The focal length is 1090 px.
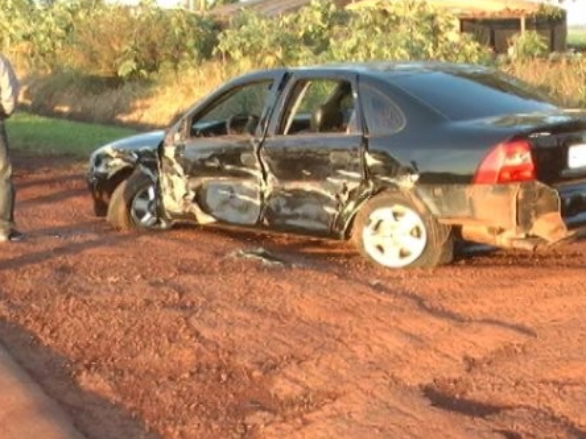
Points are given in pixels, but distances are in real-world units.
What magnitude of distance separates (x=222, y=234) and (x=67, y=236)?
1.25 m

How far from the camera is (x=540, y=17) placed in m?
37.2

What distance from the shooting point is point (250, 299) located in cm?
632

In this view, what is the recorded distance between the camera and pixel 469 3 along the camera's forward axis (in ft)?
124

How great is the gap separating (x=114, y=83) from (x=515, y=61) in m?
11.4

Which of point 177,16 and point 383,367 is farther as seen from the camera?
point 177,16

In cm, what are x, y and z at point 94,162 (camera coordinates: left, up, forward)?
(176, 50, 969)

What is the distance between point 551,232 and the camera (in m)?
6.59

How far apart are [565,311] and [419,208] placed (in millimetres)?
1525

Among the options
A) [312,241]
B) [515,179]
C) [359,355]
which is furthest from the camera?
[312,241]

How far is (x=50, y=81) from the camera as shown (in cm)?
2739

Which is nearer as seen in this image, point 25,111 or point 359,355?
point 359,355

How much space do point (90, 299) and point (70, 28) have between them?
1007 inches

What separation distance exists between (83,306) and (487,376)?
99.7 inches

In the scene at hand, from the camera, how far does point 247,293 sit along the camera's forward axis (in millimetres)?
6478

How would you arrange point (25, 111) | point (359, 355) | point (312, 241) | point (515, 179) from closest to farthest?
point (359, 355), point (515, 179), point (312, 241), point (25, 111)

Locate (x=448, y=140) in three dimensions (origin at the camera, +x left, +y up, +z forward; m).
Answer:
(-0.98, 0.50, 6.85)

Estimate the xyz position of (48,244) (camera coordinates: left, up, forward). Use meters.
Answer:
(1.84, -0.19, 8.27)

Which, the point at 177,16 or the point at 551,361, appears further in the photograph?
the point at 177,16

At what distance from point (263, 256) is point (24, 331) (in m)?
2.20

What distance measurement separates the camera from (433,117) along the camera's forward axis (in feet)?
23.1

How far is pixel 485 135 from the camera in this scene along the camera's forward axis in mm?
6665

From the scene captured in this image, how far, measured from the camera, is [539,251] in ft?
25.6
